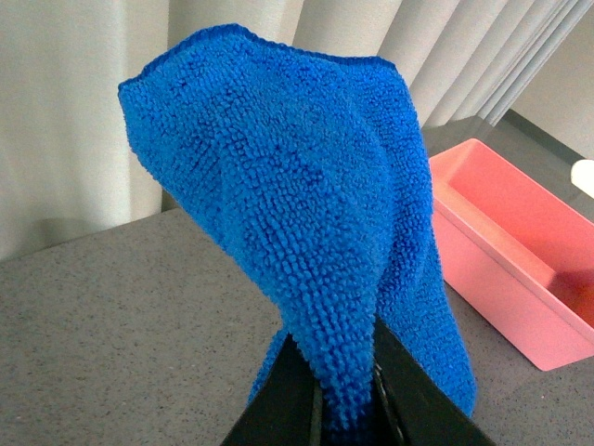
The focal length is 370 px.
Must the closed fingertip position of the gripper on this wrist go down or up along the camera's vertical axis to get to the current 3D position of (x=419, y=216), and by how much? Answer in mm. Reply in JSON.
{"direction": "up", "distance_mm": 26}

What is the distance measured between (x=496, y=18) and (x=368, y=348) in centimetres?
82.6

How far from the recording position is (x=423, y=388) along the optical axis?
0.064 metres

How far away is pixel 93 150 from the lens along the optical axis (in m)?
0.367

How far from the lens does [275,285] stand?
7.3 centimetres

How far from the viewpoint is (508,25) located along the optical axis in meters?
0.735

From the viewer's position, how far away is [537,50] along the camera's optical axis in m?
0.894

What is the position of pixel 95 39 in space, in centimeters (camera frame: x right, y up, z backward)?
(-15.9, 14.9, -28.8)

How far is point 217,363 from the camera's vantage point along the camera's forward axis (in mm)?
373

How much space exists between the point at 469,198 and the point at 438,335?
0.638m

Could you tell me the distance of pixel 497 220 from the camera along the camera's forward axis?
2.214 ft

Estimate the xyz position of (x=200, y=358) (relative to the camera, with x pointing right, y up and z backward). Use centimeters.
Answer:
(-9.7, -13.0, -37.1)

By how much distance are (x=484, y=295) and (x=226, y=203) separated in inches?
19.65

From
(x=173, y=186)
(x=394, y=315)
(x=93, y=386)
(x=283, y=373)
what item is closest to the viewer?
(x=283, y=373)

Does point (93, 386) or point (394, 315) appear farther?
point (93, 386)

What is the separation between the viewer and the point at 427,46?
595 mm

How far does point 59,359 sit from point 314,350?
0.356m

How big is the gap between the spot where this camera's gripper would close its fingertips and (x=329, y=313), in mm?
32

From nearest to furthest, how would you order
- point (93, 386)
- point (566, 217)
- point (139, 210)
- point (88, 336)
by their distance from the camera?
point (93, 386)
point (88, 336)
point (139, 210)
point (566, 217)

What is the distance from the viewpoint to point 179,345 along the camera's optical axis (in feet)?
1.229

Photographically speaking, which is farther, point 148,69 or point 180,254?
point 180,254

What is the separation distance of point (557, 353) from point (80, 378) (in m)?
0.530

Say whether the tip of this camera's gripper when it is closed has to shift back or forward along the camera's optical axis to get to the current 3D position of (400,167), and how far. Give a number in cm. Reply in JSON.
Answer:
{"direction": "forward", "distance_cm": 3.2}

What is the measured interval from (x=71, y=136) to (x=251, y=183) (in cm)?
35.2

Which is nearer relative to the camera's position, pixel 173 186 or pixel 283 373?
pixel 283 373

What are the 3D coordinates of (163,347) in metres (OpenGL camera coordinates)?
(-0.133, -0.118, -0.368)

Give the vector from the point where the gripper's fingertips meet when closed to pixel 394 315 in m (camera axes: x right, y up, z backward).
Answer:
(0.023, -0.007, -0.019)
